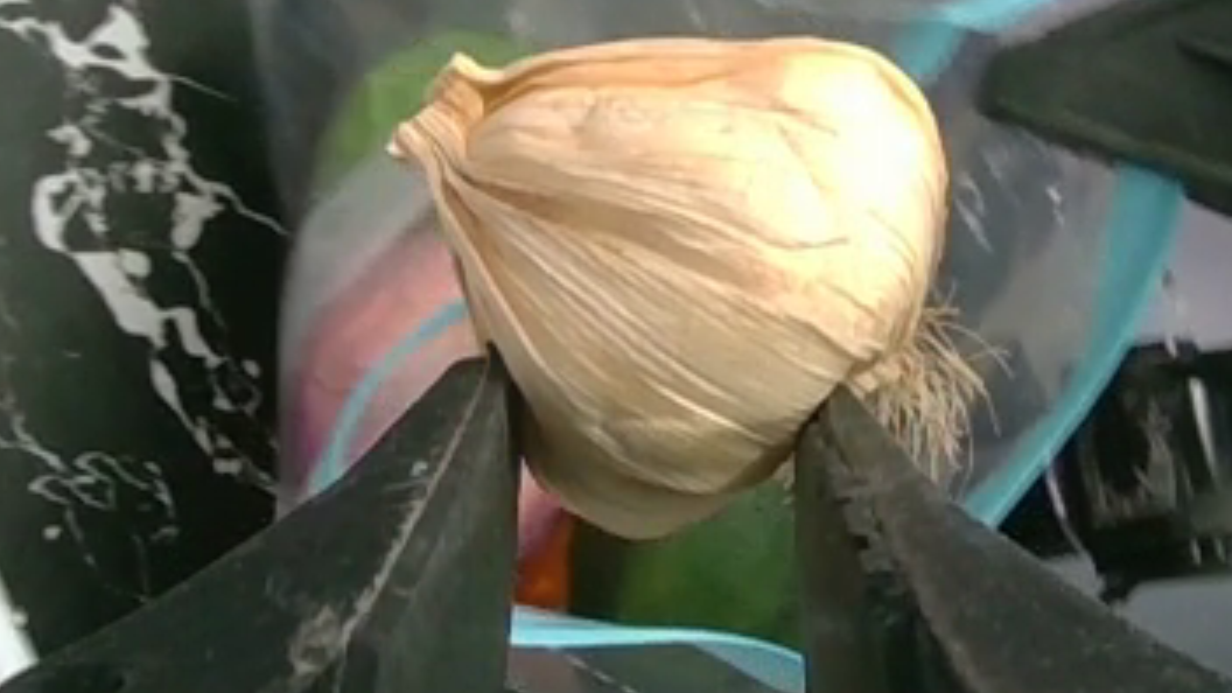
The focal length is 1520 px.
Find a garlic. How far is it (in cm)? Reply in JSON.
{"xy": [684, 183], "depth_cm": 13.1}
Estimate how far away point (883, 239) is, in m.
0.13
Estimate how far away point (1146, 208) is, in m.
0.29
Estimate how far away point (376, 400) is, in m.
0.27
